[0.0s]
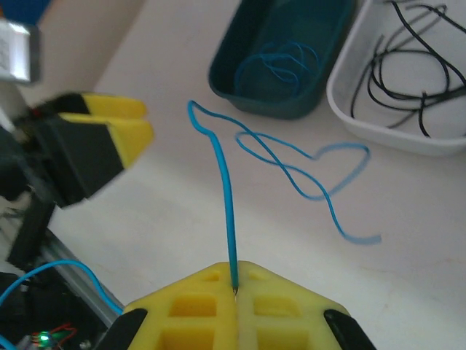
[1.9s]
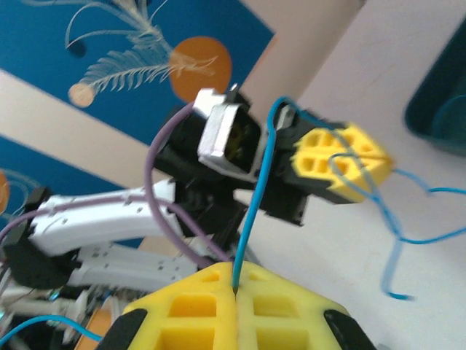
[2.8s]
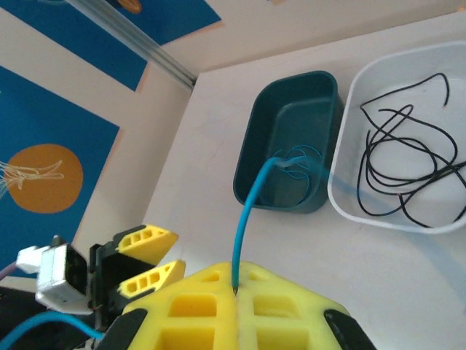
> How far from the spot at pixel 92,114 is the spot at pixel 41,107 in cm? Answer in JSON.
{"estimate_cm": 11.1}
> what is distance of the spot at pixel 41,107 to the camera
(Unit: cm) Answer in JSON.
{"estimate_cm": 63.5}
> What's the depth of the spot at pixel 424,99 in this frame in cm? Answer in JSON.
{"estimate_cm": 40.9}
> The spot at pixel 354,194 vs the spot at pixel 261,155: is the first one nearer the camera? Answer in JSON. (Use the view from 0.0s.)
{"estimate": true}
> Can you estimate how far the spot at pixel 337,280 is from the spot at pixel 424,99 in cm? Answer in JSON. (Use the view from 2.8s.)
{"estimate_cm": 28.8}
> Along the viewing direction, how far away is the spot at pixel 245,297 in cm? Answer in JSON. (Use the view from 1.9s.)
{"estimate_cm": 7.0}
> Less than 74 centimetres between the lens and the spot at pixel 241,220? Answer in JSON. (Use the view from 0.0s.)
{"estimate": true}
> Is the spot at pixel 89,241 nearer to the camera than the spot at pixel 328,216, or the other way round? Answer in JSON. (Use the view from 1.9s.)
{"estimate": "spot at pixel 89,241"}
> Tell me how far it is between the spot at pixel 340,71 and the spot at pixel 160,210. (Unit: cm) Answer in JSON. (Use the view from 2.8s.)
{"estimate_cm": 51.8}
